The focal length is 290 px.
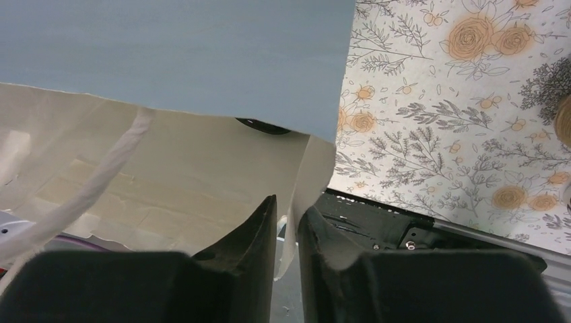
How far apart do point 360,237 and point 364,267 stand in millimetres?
467

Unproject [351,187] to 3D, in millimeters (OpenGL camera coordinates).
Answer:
(94, -33, -432)

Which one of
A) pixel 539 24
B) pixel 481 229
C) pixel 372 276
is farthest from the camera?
pixel 481 229

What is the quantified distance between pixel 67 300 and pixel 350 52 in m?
0.351

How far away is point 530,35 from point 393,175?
0.211 m

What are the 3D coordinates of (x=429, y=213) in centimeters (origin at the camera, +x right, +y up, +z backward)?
(20.9, -7.2, -42.7)

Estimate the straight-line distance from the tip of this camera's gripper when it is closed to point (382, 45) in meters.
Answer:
0.256

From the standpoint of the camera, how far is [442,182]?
39.6 cm

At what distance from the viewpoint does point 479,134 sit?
352 mm

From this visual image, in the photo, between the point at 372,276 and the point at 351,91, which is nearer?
the point at 372,276

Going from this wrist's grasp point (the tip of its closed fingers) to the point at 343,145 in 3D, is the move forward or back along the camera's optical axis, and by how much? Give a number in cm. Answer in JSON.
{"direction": "forward", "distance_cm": 25.1}

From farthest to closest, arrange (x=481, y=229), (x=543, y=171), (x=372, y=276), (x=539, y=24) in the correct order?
(x=481, y=229) → (x=543, y=171) → (x=539, y=24) → (x=372, y=276)

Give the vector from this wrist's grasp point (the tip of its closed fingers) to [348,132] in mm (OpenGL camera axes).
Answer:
(81, 61, -240)

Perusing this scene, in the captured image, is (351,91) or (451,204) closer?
(351,91)

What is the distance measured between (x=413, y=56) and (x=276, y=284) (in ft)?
1.580

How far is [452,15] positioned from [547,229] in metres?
0.324

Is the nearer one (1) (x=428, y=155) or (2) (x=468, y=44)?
(2) (x=468, y=44)

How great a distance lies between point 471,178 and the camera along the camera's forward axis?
0.384 m

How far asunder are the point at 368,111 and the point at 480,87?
0.124 m

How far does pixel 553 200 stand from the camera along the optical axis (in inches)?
14.76

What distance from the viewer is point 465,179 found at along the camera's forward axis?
386 millimetres

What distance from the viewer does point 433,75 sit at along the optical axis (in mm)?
329

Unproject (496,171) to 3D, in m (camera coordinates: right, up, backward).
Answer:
(0.268, -0.009, -0.371)

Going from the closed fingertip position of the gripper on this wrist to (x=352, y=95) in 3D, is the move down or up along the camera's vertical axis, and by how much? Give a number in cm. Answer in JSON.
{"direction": "up", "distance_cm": 10.5}

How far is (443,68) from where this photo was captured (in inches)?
12.73

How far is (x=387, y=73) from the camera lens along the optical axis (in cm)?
33.9

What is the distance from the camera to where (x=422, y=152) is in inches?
14.95
